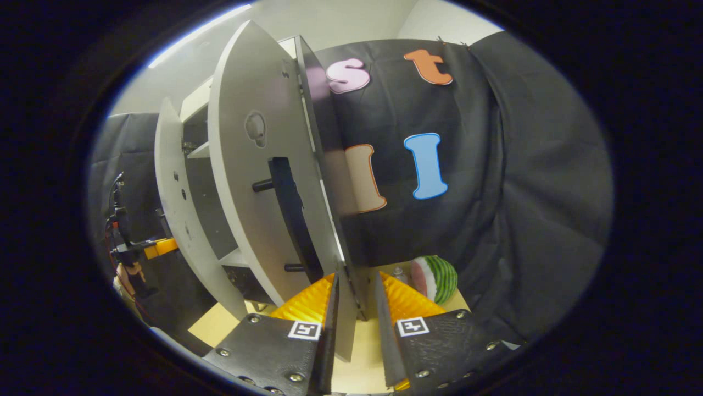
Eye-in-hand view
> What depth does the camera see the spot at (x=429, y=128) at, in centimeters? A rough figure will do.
50
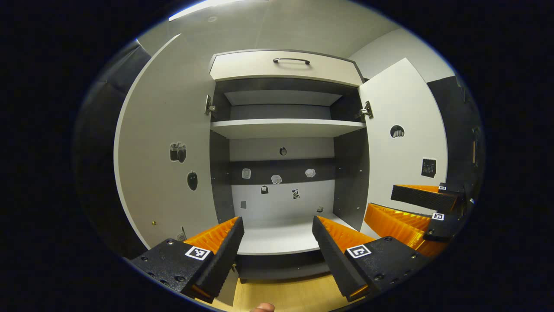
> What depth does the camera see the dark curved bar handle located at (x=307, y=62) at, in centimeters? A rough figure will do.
31
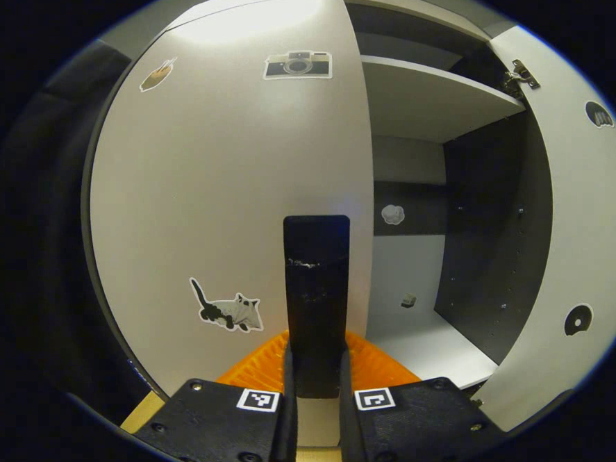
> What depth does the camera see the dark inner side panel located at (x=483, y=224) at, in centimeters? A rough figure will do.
29
